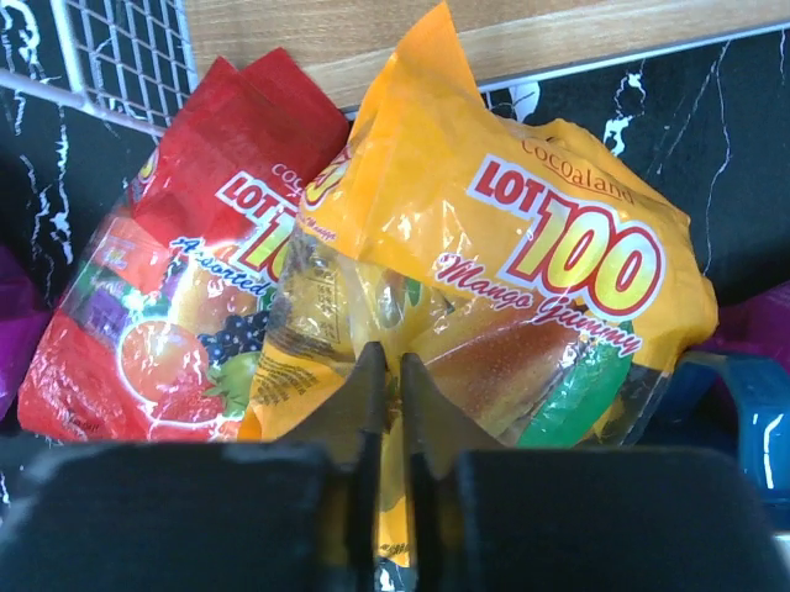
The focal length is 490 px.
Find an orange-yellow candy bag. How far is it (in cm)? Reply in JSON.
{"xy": [489, 246], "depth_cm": 13.3}
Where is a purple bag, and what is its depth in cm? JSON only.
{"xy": [26, 315], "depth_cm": 20.8}
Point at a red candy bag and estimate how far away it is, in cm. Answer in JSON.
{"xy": [146, 354], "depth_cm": 18.9}
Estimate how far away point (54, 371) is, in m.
0.200
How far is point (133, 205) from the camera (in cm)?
18.8
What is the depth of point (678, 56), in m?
0.197
